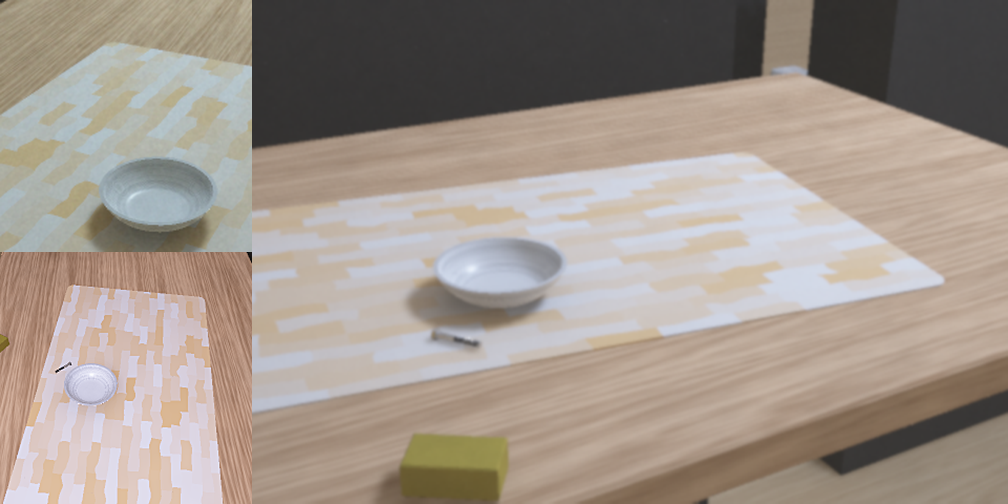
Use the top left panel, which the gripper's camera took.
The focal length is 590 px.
distance camera to the surface at (233, 95) (mm): 591
the surface at (81, 190) z distance from camera (mm): 454
the surface at (68, 235) range from camera (mm): 407
